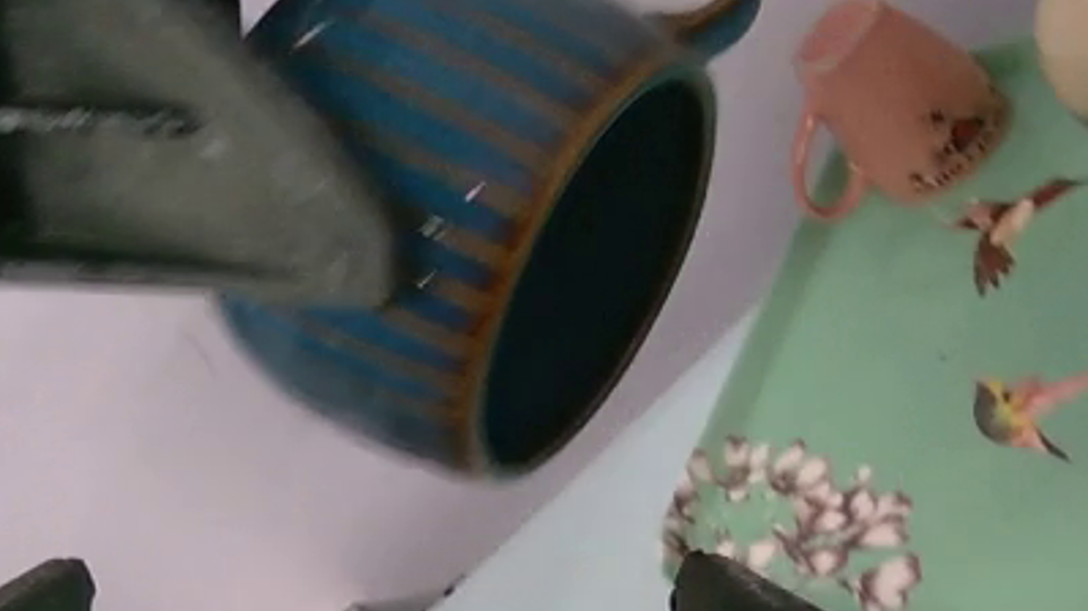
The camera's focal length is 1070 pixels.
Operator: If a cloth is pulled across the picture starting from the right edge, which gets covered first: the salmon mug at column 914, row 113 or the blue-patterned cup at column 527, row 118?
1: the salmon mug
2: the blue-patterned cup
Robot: 1
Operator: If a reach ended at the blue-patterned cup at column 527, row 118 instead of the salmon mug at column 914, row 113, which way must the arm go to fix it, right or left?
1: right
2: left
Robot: 1
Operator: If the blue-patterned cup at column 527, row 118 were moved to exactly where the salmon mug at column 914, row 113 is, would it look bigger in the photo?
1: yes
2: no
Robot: 2
